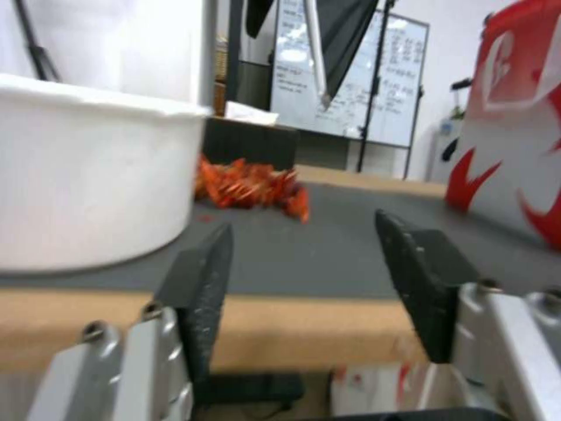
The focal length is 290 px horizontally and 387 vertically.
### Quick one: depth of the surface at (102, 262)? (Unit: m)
0.198 m

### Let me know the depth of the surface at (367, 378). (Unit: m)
1.008 m

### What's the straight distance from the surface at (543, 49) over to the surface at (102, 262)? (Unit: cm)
62.2 cm

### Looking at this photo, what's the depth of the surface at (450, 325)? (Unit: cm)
8.7 cm

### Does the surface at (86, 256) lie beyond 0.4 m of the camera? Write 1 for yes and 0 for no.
0

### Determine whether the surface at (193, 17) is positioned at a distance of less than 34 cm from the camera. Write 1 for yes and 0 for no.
0

